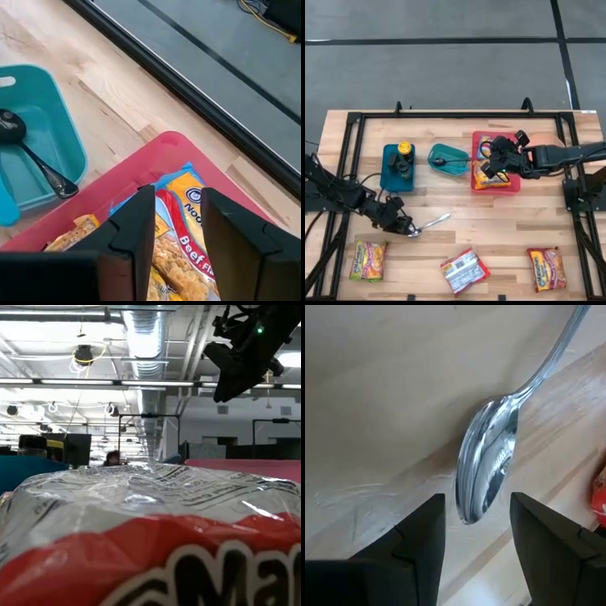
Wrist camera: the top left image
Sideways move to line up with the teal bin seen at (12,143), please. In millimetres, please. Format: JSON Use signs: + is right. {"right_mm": -165}
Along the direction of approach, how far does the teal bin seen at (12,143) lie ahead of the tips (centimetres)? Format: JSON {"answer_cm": 18.1}
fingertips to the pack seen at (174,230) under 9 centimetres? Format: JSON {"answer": false}
